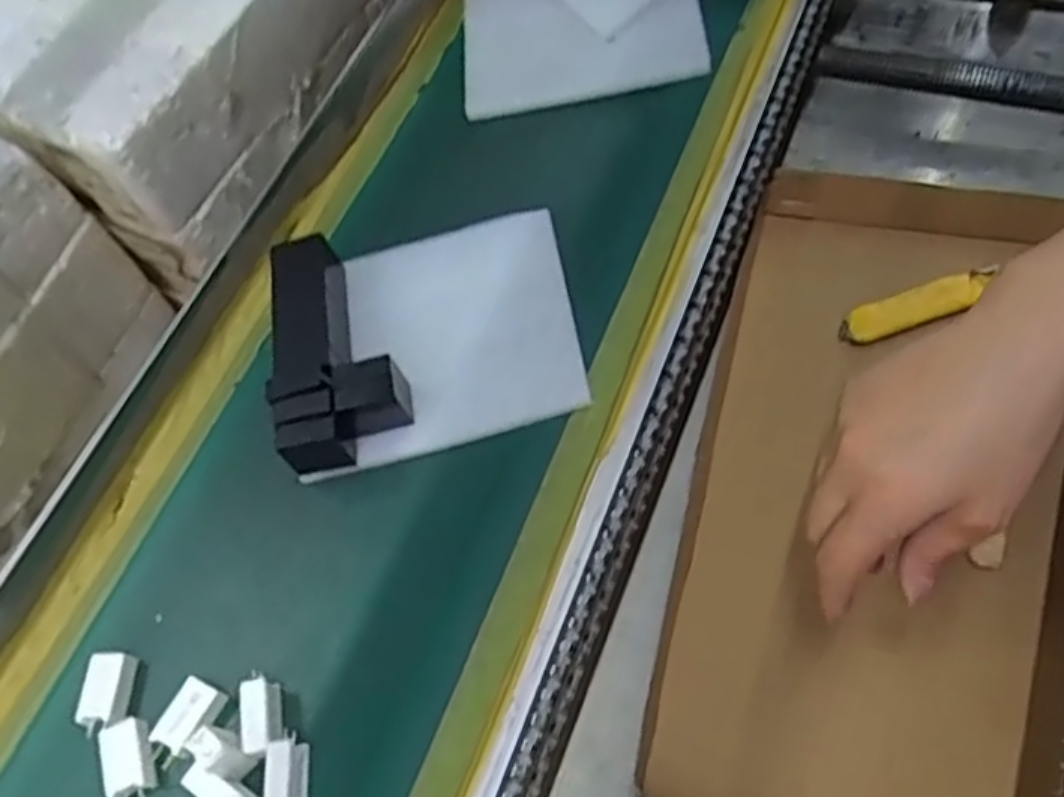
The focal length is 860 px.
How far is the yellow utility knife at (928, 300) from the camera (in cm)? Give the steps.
Edges: (839, 332), (991, 279)
True size across the view ≈ 8.9 cm
Apparent size = √((991 - 839)² + (332 - 279)²) = 161 px
Depth = focal length × true size / apparent size = 860 × 8.9 / 161 = 47.5 cm
